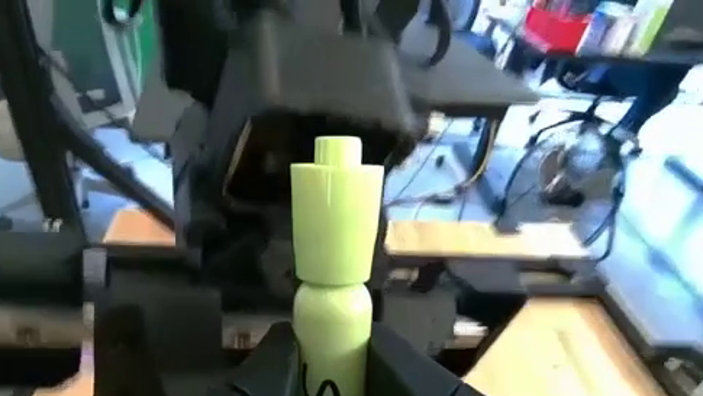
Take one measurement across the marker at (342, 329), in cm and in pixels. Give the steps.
Actual size ≈ 1.6 cm
Opposite edges: (293, 329), (371, 329)
Apparent size = 371 − 293 = 78 px
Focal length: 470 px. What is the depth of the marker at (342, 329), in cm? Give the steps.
Distance = focal length × actual size / apparent size = 470 × 1.6 / 78 = 9.6 cm
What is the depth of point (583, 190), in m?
1.995
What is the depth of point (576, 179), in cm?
199.4
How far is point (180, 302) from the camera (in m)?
0.121
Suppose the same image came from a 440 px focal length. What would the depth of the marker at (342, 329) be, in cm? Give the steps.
Distance = focal length × actual size / apparent size = 440 × 1.6 / 78 = 9.0 cm
